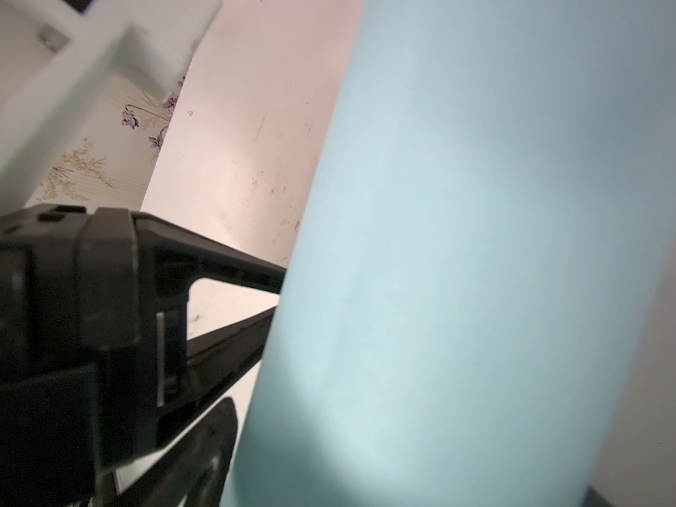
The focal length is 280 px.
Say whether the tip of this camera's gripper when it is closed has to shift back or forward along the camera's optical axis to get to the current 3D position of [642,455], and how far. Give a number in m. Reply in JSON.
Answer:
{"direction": "back", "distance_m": 0.032}

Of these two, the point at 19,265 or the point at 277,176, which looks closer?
the point at 19,265

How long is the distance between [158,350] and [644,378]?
12.2 centimetres

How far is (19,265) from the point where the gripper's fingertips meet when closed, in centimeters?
9.1

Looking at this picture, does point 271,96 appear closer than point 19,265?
No

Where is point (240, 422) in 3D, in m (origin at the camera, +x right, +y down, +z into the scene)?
(-0.051, 0.083, 0.154)

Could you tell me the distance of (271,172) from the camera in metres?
0.176

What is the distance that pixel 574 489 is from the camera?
0.059m

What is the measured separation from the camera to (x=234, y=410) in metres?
0.100

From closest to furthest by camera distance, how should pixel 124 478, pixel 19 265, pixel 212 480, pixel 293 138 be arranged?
pixel 19 265, pixel 212 480, pixel 293 138, pixel 124 478

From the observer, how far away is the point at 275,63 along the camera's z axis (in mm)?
183

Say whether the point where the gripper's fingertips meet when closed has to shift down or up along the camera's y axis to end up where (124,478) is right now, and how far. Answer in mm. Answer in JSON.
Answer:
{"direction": "down", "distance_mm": 93}

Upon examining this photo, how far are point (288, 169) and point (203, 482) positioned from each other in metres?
0.134

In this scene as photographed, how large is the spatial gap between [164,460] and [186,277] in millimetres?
43

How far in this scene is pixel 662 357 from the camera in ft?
0.204

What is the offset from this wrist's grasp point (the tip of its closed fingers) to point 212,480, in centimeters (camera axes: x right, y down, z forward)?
(-4.3, 1.3, -0.8)

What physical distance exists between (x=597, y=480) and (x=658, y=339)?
0.036 metres

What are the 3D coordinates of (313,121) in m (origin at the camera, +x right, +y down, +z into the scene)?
(-0.013, -0.067, 0.155)

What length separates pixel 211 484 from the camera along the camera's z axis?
87 mm

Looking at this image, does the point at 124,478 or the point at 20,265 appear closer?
the point at 20,265

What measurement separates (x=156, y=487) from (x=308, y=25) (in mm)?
202

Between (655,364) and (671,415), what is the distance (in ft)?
0.034

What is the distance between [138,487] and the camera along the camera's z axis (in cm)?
6.5

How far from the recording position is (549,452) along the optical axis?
0.201 feet

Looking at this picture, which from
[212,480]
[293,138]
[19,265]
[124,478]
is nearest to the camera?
[19,265]

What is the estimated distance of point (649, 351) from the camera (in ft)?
0.209

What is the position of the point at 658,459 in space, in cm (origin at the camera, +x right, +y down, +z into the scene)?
(7.3, 4.4, 6.1)
